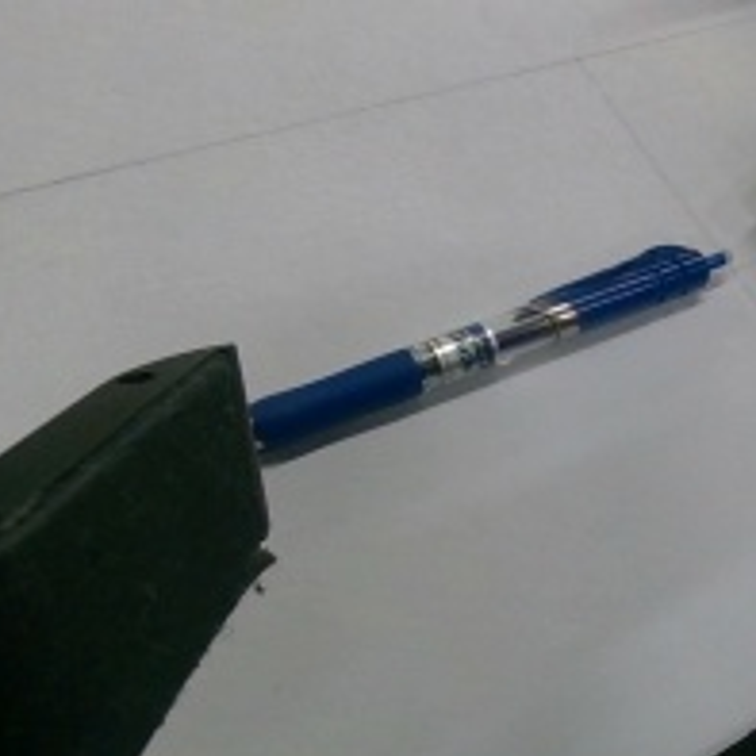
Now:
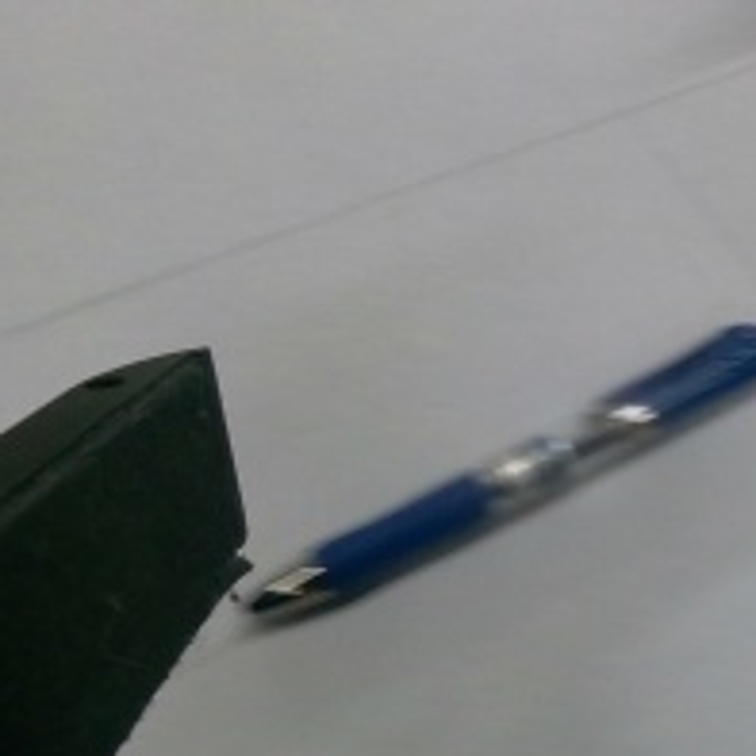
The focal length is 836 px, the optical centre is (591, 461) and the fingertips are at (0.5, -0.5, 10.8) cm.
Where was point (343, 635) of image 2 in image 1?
[279, 483]
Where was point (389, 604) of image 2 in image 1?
[321, 462]
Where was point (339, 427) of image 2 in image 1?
[287, 307]
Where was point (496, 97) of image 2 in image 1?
[456, 36]
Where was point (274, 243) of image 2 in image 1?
[237, 145]
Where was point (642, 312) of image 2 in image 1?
[577, 229]
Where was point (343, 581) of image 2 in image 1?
[280, 441]
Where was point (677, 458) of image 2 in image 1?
[600, 358]
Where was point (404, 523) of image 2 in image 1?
[340, 387]
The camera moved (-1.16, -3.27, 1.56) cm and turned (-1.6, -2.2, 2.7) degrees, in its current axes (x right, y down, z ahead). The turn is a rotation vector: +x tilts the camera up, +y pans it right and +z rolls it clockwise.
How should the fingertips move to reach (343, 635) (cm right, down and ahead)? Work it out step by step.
In image 1: (279, 483)
Lens distortion: small
With the camera's turn undone = (279, 483) rotated by (1.6, 2.2, -2.7) degrees = (316, 473)
Disparity in y = 473 − 635 = -162 px
Pixels from centre = 473 − 461 = 12 px
Depth = (focal length × move down − pixels from centre × move ahead) / disparity = (836 × (-3.27) − 12 × 1.56) / (-162) = (-2733.72 − 18.72) / (-162) = -2752.44 / (-162) = 17.0 cm
Right of the camera = (x − centre x) × depth / focal length = (343 − 591) × 17.0 / 836 = -5.0 cm
Down from the camera = (y − centre y) × depth / focal length = (635 − 461) × 17.0 / 836 = 3.5 cm
From the fingertips = (right, down, depth) − fingertips = (-5.0, 3.5, 17.0) − (0.5, -0.5, 10.8) = (-5.5, 4.0, 6.2) cm
Would closing now pinch that exact spot? no
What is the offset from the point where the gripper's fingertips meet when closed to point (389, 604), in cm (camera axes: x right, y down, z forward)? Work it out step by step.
In image 1: (321, 462)
Lens distortion: small
With the camera's turn undone = (321, 462) rotated by (1.6, 2.2, -2.7) degrees = (356, 451)
Disparity in y = 451 − 604 = -153 px
Pixels from centre = 451 − 461 = -10 px
Depth = (focal length × move down − pixels from centre × move ahead) / disparity = (836 × (-3.27) − (-10) × 1.56) / (-153) = (-2733.72 − (-15.6)) / (-153) = -2718.12 / (-153) = 17.8 cm
Right of the camera = (x − centre x) × depth / focal length = (389 − 591) × 17.8 / 836 = -4.3 cm
Down from the camera = (y − centre y) × depth / focal length = (604 − 461) × 17.8 / 836 = 3.0 cm
From the fingertips = (right, down, depth) − fingertips = (-4.3, 3.0, 17.8) − (0.5, -0.5, 10.8) = (-4.8, 3.5, 7.0) cm
Would closing now pinch that exact spot? no
